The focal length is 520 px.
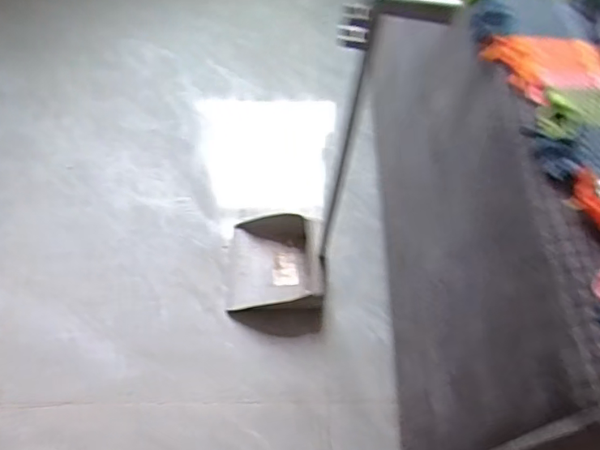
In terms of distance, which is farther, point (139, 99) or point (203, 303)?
point (139, 99)

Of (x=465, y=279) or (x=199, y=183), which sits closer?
(x=465, y=279)

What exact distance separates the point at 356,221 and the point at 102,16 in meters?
1.188

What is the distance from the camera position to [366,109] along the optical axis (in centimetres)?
146.7

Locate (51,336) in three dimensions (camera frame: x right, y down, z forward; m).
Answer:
(-0.595, 0.268, 1.221)

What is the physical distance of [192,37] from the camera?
1852 mm

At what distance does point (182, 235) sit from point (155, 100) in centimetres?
52.4

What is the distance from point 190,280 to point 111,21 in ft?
3.475

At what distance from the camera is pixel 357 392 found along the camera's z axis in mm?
1197

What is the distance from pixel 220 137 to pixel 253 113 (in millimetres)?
139

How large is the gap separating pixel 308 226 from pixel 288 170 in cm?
26.1

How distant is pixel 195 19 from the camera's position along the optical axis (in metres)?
1.891

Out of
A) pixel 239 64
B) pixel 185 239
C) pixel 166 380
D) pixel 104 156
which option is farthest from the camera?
pixel 239 64

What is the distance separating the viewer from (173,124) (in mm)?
1642

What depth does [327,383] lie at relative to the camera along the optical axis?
3.940ft

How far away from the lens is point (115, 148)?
156.4cm

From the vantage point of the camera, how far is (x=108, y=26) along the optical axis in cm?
183.1

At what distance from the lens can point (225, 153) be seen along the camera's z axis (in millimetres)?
1572

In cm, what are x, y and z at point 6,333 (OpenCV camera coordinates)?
(-69.8, 25.9, 121.3)

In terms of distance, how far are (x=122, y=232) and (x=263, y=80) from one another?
699 millimetres

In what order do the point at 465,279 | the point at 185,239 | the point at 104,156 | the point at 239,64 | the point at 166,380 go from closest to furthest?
the point at 465,279, the point at 166,380, the point at 185,239, the point at 104,156, the point at 239,64

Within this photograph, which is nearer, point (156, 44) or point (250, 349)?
point (250, 349)

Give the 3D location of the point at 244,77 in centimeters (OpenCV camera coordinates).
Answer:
(-18.6, -49.0, 176.3)
